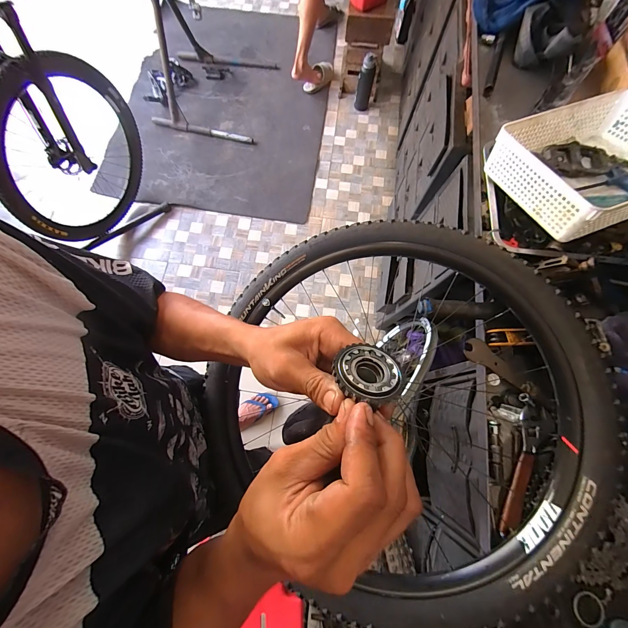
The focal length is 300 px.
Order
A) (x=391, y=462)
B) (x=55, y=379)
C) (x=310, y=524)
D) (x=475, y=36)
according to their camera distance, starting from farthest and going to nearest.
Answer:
(x=475, y=36), (x=55, y=379), (x=391, y=462), (x=310, y=524)

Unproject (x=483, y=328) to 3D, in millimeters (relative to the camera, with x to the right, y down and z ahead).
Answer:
(336, 31, 608)

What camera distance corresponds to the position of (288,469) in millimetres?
182

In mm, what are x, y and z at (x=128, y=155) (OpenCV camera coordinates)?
(-965, -814, 1517)

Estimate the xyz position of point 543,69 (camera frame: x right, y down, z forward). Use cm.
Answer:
(59.8, -63.8, 83.1)

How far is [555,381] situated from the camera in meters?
0.52

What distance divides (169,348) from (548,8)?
1229 millimetres

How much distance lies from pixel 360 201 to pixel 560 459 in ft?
5.01

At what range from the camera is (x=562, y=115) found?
2.048ft

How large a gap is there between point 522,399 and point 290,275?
52.5cm

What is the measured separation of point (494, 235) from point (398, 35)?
2257 mm

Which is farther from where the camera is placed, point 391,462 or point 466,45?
point 466,45

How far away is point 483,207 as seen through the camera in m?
0.72

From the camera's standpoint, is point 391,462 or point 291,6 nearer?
point 391,462

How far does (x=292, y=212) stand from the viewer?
5.518 ft

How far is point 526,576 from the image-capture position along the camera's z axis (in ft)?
1.42

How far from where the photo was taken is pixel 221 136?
178.4 centimetres

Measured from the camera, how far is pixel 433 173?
3.381 feet

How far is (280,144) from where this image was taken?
1757mm

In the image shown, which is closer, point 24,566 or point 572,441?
point 24,566

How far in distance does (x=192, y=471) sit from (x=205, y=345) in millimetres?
206

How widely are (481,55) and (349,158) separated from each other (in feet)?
3.16

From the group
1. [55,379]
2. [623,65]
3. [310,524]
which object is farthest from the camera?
[623,65]
